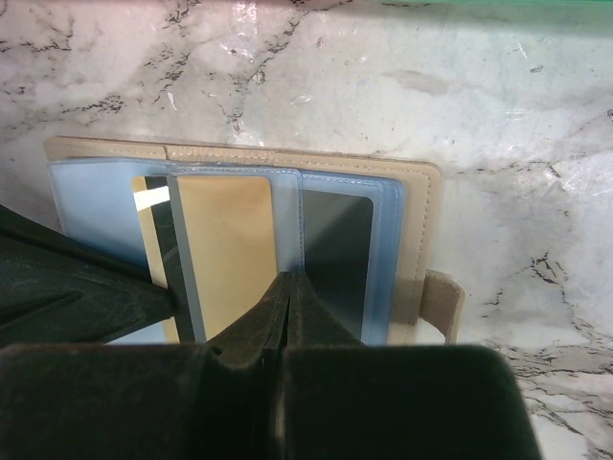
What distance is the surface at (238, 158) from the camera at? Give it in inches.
The range from the camera to the surface at (238, 158) is 5.5 in.
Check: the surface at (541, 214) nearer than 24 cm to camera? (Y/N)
Y
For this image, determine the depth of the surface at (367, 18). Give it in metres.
The surface at (367, 18) has a depth from the camera of 0.112 m.
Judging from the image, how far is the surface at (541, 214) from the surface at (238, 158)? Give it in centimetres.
The Euclidean distance from the surface at (541, 214) to the surface at (238, 158) measures 10.7 cm.
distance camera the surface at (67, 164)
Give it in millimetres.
The camera is separated from the surface at (67, 164) by 153 mm.
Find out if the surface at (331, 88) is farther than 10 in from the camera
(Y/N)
N
